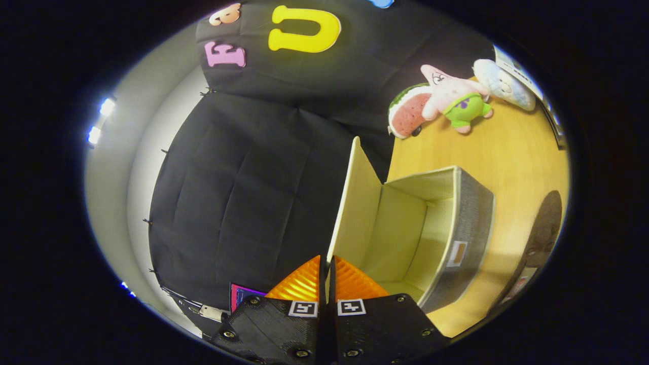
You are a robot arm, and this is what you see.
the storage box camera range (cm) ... 16
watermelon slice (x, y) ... (407, 114)
